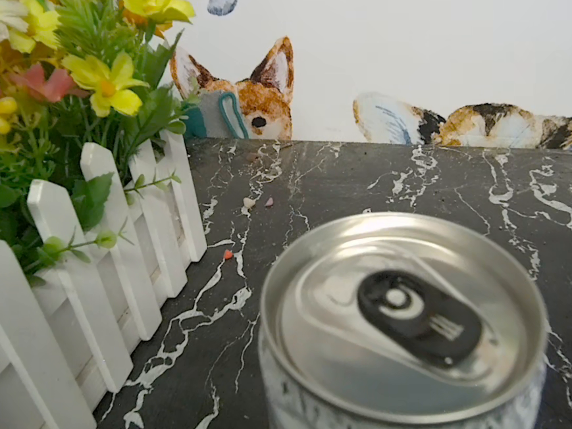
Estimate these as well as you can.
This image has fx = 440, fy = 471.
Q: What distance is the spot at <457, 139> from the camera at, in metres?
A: 0.489
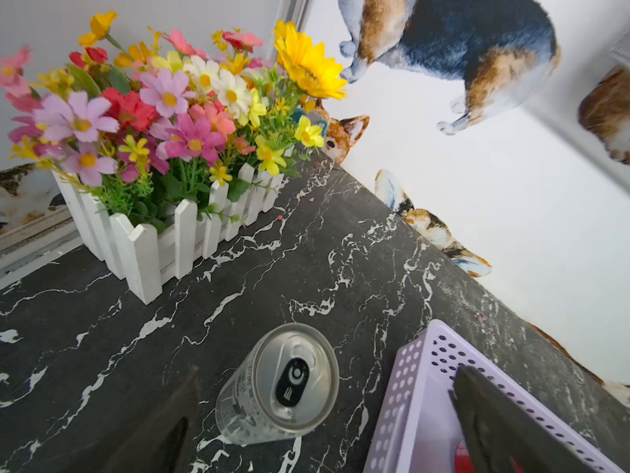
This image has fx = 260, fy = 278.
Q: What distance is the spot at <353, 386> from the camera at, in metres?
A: 0.312
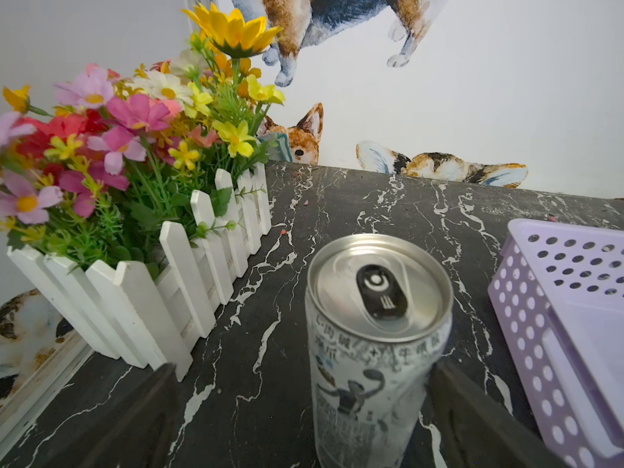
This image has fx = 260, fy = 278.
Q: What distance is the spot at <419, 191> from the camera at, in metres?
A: 0.442
